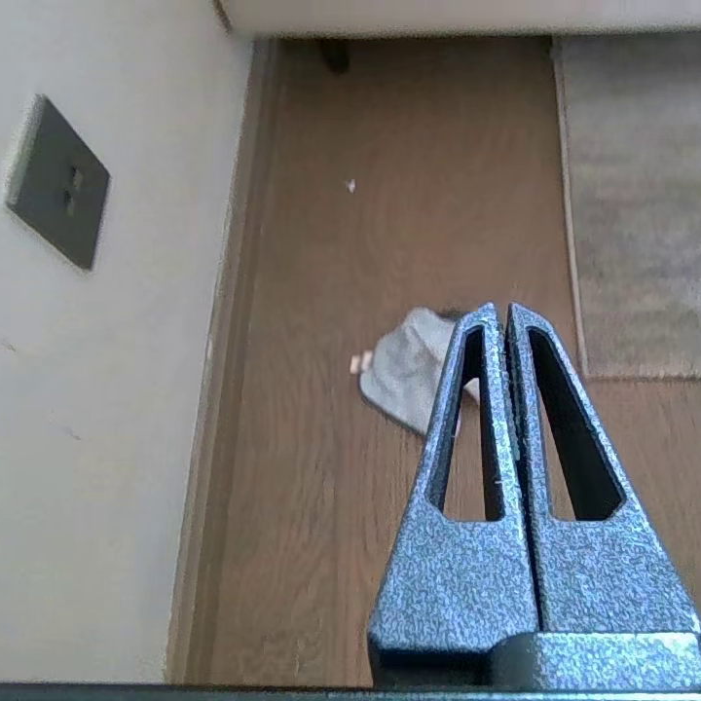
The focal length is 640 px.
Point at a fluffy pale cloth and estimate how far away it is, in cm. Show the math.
Position in the image: (401, 376)
Endpoints: (390, 416), (418, 308)
Size in the image = √((418 − 390)² + (416 − 308)²) = 112 px
True size ≈ 12.8 cm
Distance from the camera = focal length × true size ÷ size in the image = 640 × 12.8 ÷ 112 = 73.1 cm
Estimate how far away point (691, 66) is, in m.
0.890
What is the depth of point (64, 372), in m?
0.430
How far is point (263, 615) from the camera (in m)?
0.658
